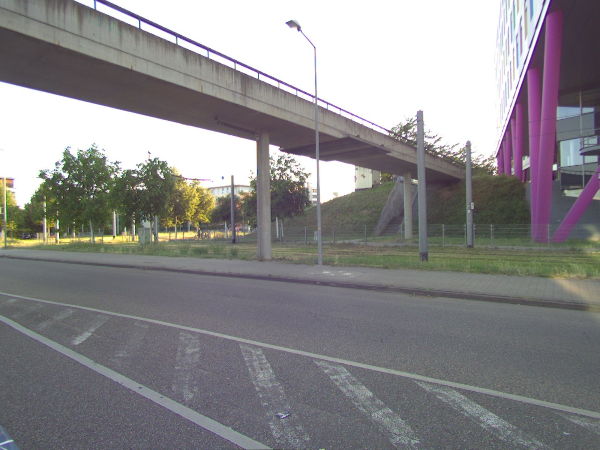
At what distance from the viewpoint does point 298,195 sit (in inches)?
1288

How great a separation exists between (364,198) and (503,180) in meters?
14.0

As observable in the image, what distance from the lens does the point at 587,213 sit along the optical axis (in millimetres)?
30104

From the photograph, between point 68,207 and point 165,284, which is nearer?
point 165,284

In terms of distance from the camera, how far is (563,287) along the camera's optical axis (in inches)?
368

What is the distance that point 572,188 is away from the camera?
105ft

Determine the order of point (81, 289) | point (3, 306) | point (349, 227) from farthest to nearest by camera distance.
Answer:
1. point (349, 227)
2. point (81, 289)
3. point (3, 306)

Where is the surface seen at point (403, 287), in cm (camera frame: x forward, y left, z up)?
(953, -255, -151)

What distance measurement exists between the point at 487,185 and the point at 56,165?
36.6m

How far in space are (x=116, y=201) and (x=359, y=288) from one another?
18692 mm

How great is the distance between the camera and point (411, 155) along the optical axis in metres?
28.1

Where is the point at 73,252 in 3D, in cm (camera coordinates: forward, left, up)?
(2340, 1479, -178)

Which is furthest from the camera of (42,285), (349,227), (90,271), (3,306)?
(349,227)

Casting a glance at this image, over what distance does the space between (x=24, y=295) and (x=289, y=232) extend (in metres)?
35.8

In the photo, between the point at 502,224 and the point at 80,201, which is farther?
the point at 502,224

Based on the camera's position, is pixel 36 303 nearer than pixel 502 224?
Yes

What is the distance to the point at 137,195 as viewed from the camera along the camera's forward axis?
22382 millimetres

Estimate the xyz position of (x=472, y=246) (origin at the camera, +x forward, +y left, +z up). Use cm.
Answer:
(2228, -984, -122)

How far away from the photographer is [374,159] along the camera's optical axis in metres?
26.0

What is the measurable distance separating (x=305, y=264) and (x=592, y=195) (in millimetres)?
21098

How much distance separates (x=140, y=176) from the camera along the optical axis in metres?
22.7

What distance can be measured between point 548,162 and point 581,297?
715 inches

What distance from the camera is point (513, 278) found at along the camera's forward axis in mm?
10664
